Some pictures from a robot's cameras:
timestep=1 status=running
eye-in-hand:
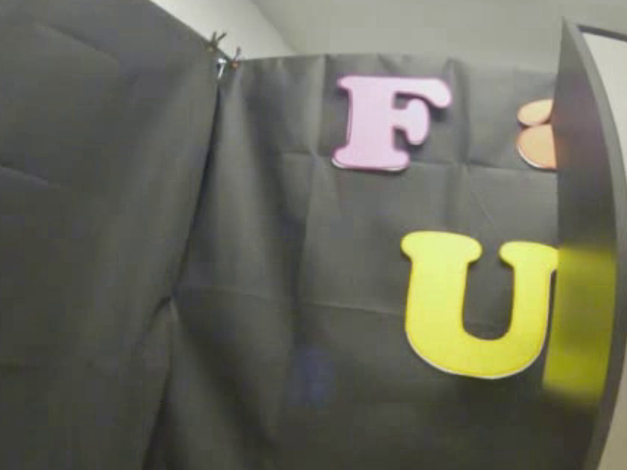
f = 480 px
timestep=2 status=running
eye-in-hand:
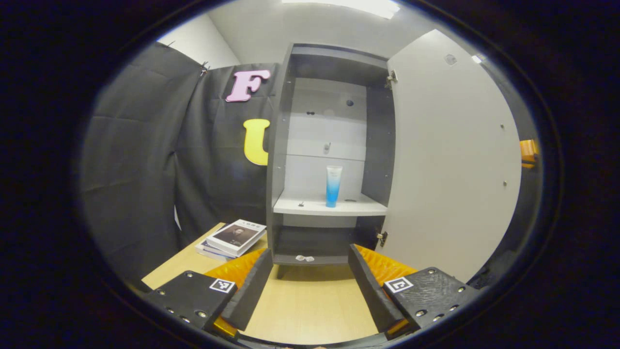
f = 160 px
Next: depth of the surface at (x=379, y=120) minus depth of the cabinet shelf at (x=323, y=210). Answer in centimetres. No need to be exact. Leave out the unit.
12
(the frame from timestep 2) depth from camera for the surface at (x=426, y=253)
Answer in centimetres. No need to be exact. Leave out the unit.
22
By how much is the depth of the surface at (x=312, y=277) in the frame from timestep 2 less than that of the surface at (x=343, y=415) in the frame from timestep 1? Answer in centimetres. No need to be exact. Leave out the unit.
41
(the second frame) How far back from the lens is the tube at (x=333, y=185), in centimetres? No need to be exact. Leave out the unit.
45
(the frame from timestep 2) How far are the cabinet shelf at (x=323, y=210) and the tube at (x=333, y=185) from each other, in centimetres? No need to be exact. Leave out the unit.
9
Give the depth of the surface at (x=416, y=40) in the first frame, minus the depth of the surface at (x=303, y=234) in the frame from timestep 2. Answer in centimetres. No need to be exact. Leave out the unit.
205
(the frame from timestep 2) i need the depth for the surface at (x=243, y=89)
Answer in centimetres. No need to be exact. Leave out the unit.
86
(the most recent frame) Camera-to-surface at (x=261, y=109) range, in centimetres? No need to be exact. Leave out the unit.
87
